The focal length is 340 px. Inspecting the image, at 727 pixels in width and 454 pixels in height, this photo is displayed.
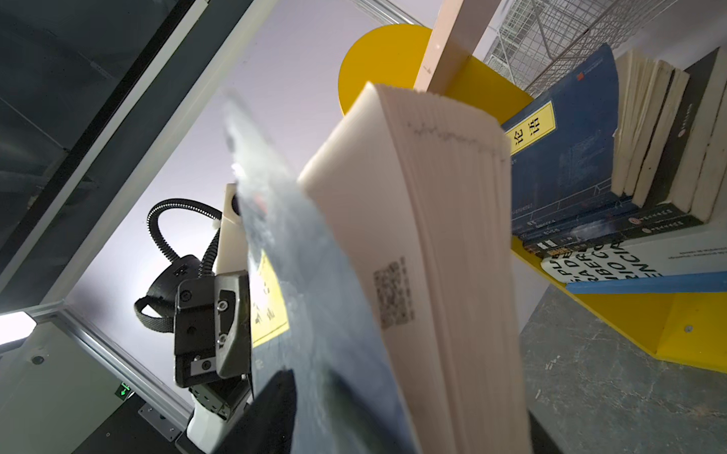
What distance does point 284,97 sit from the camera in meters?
0.871

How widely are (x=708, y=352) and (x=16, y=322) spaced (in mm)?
1141

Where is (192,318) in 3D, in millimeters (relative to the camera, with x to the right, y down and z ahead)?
(-124, 61, 264)

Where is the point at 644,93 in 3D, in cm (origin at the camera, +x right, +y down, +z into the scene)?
(23.3, -10.4, 25.7)

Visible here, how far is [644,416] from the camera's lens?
0.395 meters

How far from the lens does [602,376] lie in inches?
19.01

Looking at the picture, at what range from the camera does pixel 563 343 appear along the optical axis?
60.1cm

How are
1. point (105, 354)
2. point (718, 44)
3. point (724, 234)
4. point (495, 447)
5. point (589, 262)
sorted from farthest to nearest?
point (105, 354)
point (718, 44)
point (589, 262)
point (724, 234)
point (495, 447)

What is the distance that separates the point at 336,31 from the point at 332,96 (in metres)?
0.168

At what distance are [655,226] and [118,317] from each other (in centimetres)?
105.1

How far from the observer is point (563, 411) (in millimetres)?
519

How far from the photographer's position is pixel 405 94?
0.063 meters

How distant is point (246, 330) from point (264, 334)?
0.087m

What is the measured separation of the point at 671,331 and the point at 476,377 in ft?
1.635

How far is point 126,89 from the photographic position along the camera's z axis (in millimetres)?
1935

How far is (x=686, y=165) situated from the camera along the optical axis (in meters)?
0.222

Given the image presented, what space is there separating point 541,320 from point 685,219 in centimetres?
53.8

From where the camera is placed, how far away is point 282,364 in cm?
12.6

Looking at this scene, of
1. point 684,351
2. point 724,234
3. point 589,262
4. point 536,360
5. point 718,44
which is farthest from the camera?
point 536,360

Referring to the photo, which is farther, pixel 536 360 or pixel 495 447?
pixel 536 360

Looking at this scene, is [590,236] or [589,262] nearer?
[590,236]

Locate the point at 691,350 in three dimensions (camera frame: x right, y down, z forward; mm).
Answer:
(366, 128, 367)

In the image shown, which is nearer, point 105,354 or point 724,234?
point 724,234
